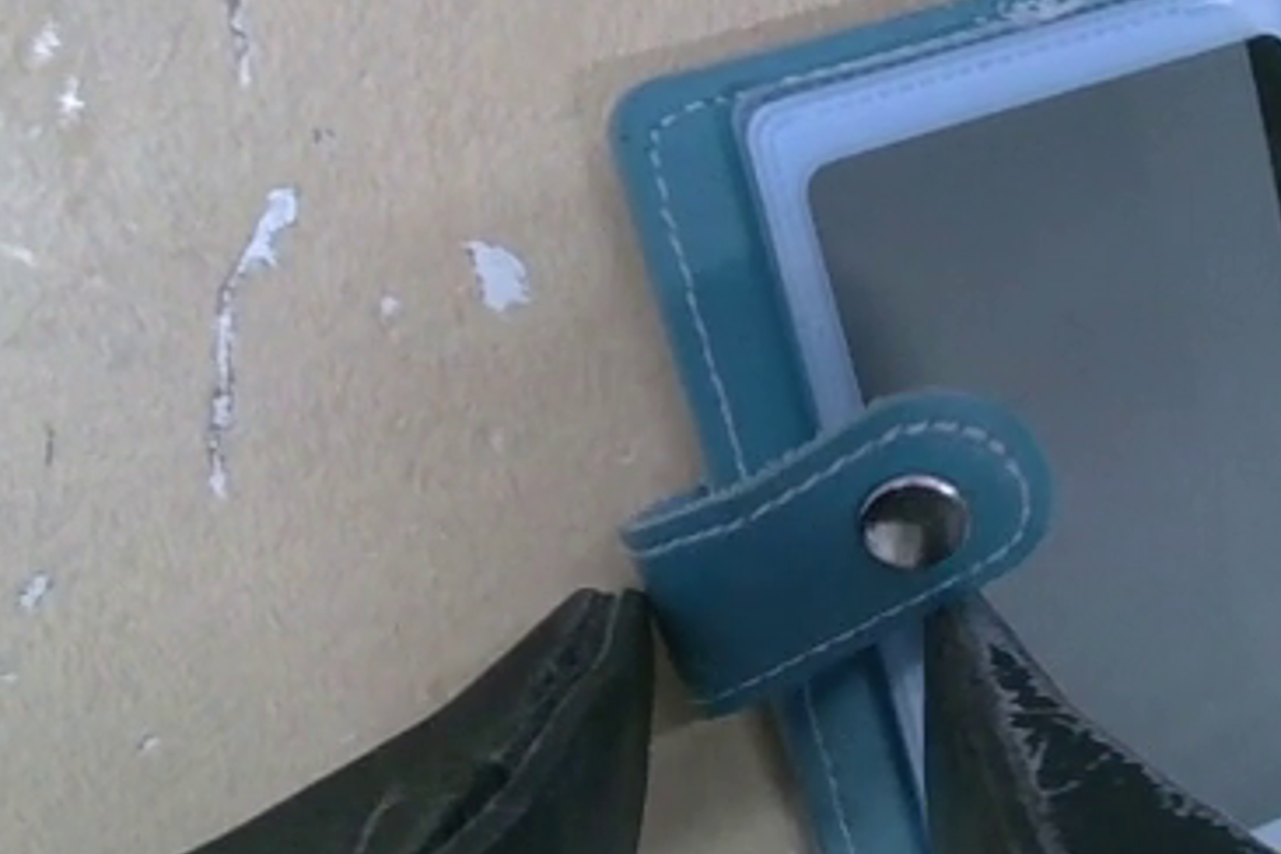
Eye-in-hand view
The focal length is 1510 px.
Please work out how wide the snap strap at (845, 551) is. (Unit: centimetres) Roughly is fine. Leave out the unit. 2
Let me know the length of the snap strap at (845, 551). (Unit: centimetres) Roughly is fine. Leave out the unit. 4
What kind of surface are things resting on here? a worn tan surface with white chips
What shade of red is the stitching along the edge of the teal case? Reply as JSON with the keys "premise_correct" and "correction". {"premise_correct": false, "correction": "The stitching is not red; it is whitish."}
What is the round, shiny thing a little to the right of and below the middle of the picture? a metal snap button
From this vantage point, how far off is the object at (1107, 393), in centimetres? Roughly is fine. Leave out the unit. 16
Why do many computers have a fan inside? A fan moves air over the parts to carry heat away so they don't overheat.
Give the depth of the snap strap at (845, 551) relative to the camera. (Unit: centimetres) Roughly is fine. Leave out the unit. 13
